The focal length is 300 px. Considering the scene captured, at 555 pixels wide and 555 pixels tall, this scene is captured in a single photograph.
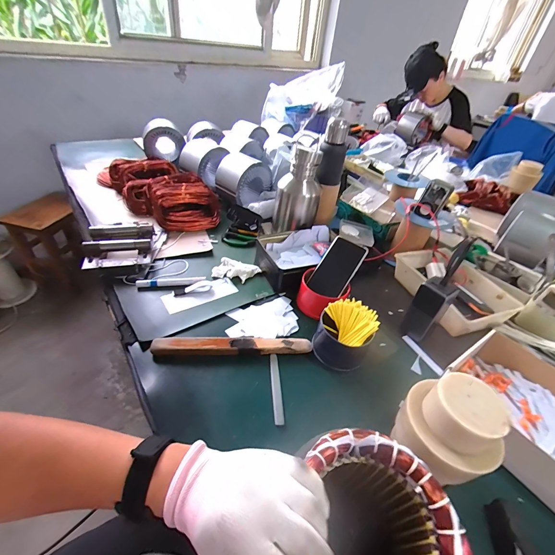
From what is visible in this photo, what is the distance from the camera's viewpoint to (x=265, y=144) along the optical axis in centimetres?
114.1

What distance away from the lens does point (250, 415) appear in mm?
456

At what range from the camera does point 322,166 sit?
813mm

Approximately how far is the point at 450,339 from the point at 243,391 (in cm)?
45.7

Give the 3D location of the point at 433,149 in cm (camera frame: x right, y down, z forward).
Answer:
(71.2, -58.3, 135.0)

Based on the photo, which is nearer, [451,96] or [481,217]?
[481,217]

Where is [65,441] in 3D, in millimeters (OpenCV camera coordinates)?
(-196, 152, 274)

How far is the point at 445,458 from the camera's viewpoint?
0.335 m

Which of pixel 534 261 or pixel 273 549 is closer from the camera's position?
pixel 273 549

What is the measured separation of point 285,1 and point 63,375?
96.26 inches

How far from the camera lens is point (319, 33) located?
213.5cm

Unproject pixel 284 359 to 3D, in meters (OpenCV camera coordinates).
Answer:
(0.013, 0.149, 0.537)

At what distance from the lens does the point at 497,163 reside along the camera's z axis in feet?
4.474

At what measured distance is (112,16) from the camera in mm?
1342

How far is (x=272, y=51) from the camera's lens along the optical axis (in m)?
1.984

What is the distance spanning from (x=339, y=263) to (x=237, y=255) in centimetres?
26.9

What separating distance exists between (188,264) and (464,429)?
60.4cm

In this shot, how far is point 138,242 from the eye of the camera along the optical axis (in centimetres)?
69.5

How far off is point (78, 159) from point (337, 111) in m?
1.183

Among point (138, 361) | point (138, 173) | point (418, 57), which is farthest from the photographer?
point (418, 57)

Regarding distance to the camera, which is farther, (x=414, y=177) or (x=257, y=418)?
(x=414, y=177)

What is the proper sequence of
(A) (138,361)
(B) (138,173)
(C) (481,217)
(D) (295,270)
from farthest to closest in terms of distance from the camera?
(C) (481,217) > (B) (138,173) > (D) (295,270) > (A) (138,361)

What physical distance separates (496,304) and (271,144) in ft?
3.043
